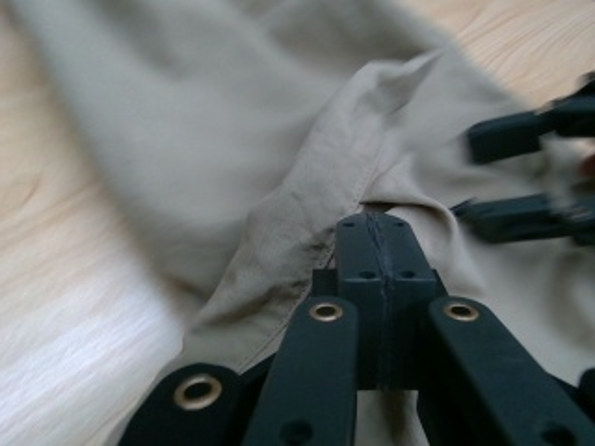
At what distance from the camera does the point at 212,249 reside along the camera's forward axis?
0.168 metres

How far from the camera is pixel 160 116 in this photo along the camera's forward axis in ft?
0.658

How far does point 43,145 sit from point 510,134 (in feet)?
0.728

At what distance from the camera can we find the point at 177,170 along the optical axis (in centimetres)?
18.5

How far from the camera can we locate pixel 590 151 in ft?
0.728

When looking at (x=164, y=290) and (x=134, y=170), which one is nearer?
(x=164, y=290)

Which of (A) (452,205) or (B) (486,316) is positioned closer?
(B) (486,316)

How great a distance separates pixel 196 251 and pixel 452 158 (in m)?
0.142

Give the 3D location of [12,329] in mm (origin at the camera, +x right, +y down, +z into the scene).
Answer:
(-97, 36, 145)

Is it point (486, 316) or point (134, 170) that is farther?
point (134, 170)

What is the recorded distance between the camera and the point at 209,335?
0.136m

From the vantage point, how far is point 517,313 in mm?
177

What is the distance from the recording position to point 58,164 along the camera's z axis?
181 mm

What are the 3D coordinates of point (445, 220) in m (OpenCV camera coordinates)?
(0.064, -0.001, 0.172)

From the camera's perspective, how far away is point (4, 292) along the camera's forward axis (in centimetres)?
15.0

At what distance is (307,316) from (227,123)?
0.155 metres

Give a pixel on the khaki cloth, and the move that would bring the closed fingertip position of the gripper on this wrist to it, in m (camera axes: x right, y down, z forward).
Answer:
[307,214], offset (-0.014, -0.011, 0.050)

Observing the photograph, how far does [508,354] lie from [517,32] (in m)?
0.350
